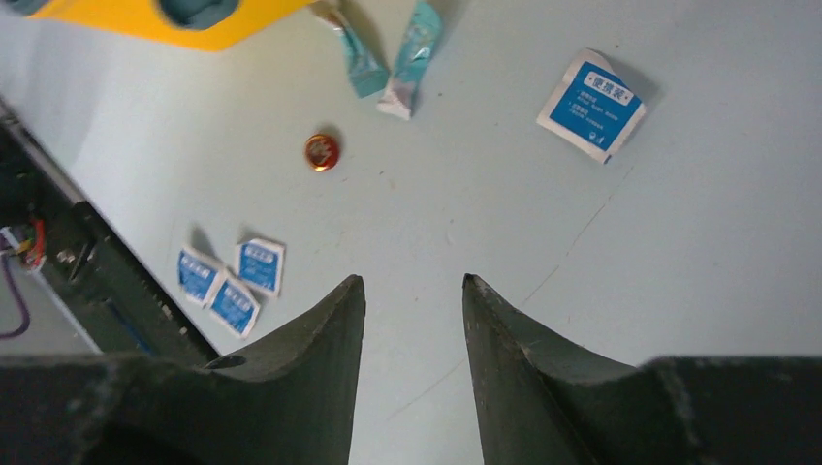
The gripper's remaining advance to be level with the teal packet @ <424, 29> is 176 mm.
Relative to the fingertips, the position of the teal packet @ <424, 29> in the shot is higher.
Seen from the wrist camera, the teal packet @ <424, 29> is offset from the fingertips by 6 mm to the right.
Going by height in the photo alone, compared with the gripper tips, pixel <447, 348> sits lower.
